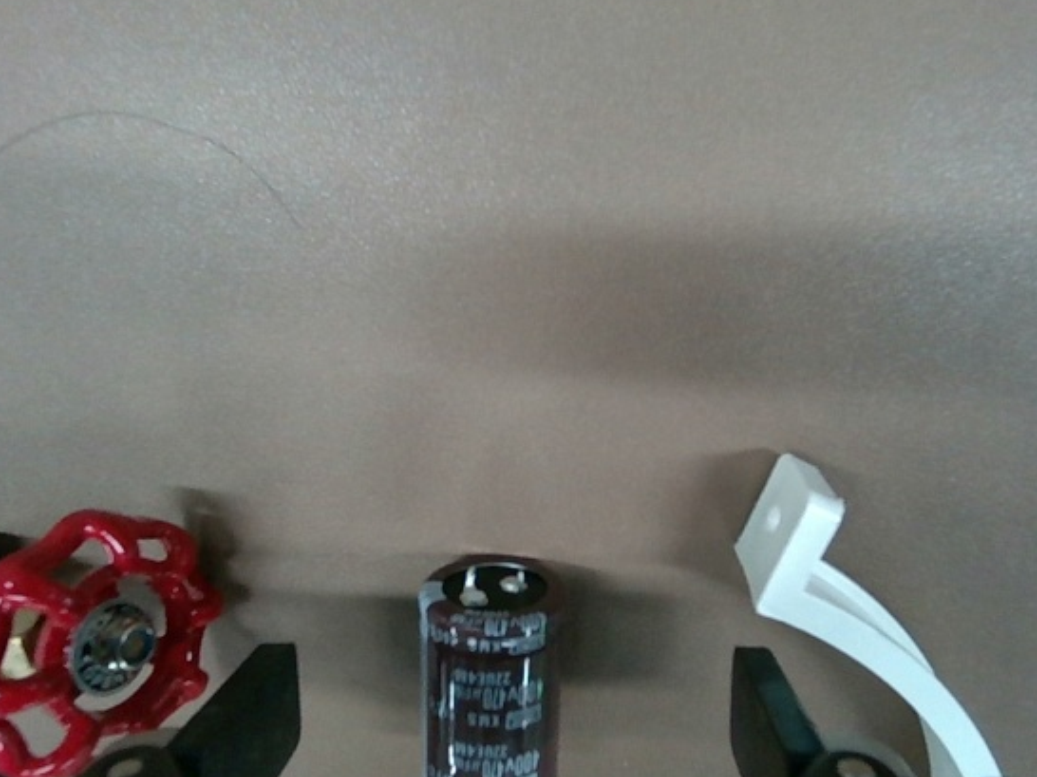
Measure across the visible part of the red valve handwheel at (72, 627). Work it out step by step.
True size ≈ 4.1 cm
Edge pixels: (23, 552), (139, 730)
Size in the image = √((139 − 23)² + (730 − 552)²) = 212 px
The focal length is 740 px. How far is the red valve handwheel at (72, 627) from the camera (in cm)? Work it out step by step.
Depth = focal length × true size ÷ size in the image = 740 × 4.1 ÷ 212 = 14.3 cm
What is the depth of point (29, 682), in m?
0.124
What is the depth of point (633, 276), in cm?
15.0
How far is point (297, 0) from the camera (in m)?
0.139
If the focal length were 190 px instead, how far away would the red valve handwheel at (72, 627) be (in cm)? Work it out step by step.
Depth = focal length × true size ÷ size in the image = 190 × 4.1 ÷ 212 = 3.7 cm
